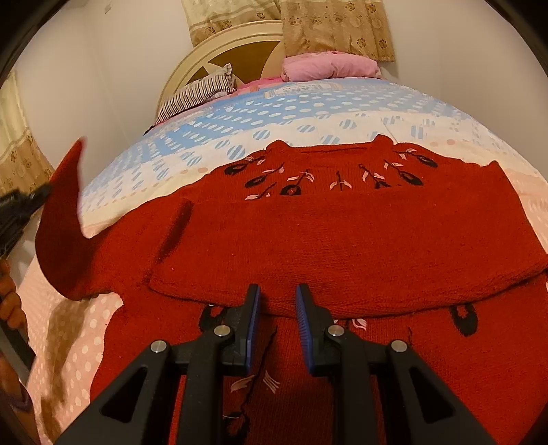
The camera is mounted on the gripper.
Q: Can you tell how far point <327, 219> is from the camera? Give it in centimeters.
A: Around 16.3cm.
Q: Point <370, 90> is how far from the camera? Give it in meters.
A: Around 0.535m.
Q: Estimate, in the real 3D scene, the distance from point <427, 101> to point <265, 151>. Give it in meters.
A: About 0.571m.
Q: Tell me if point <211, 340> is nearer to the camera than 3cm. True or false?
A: false
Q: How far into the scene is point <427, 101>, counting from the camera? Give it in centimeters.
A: I'd say 41.0cm.
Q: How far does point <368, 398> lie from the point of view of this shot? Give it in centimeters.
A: 4.2cm or so.
